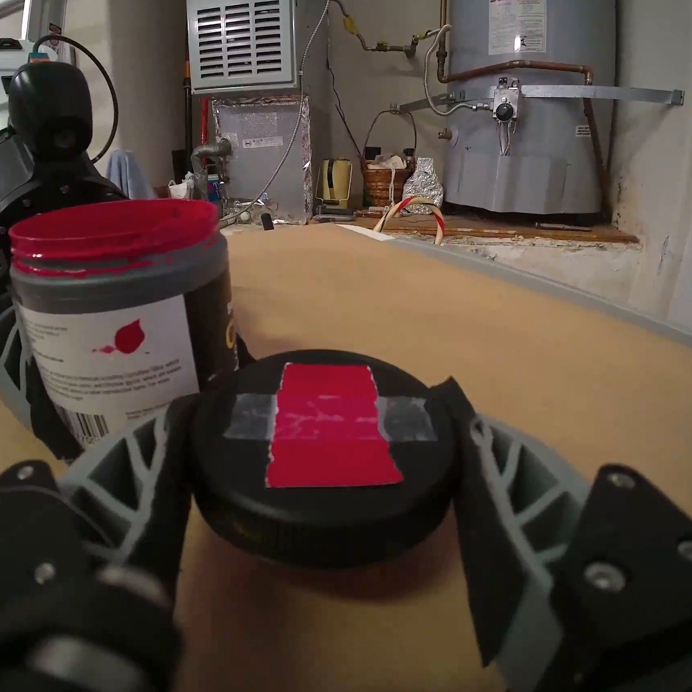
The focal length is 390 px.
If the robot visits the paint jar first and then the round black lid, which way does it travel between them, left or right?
right
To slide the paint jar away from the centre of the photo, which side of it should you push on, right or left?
right
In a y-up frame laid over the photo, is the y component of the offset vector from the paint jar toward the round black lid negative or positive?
negative
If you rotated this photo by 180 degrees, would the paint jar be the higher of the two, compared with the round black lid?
no
